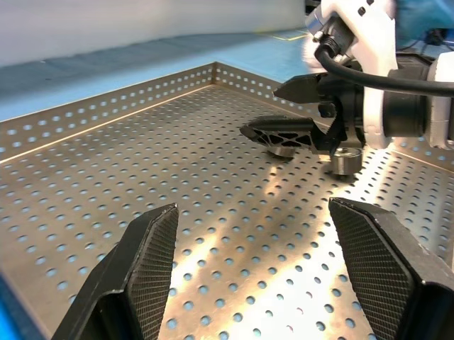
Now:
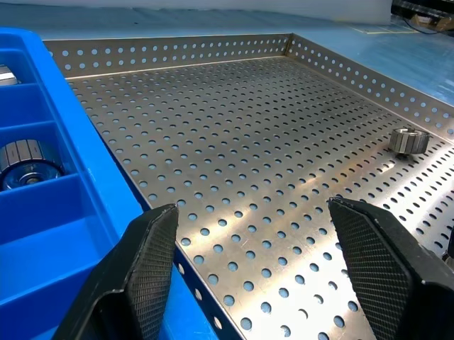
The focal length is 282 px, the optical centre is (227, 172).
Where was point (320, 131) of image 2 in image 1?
[260, 167]
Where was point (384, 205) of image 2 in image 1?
[334, 239]
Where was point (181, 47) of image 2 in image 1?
[100, 105]
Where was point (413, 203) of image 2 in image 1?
hidden
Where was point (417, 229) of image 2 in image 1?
hidden
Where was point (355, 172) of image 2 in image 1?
[302, 208]
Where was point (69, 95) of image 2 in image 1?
out of view
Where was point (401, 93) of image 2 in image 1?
hidden
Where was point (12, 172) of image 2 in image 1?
out of view
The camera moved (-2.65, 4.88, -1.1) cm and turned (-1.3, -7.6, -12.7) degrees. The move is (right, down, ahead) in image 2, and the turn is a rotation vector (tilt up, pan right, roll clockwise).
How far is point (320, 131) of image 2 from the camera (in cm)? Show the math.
Same point in image 1: (260, 167)
Lens distortion: small
With the camera's turn undone = (260, 167) rotated by (1.3, 7.6, 12.7) degrees = (299, 172)
Disparity in y = 172 - 131 = 41 px
Pixels from centre = 172 - 172 = 0 px
Depth = (focal length * move down - pixels from centre * move ahead) / disparity = (282 * 4.88 - 0 * (-1.1)) / 41 = (1376.16 - 0) / 41 = 1376.16 / 41 = 33.6 cm
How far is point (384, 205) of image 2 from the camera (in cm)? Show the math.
Same point in image 1: (334, 239)
Lens distortion: small
With the camera's turn undone = (334, 239) rotated by (1.3, 7.6, 12.7) degrees = (360, 263)
Disparity in y = 263 - 205 = 58 px
Pixels from centre = 263 - 172 = 91 px
Depth = (focal length * move down - pixels from centre * move ahead) / disparity = (282 * 4.88 - 91 * (-1.1)) / 58 = (1376.16 - (-100.1)) / 58 = 1476.26 / 58 = 25.5 cm
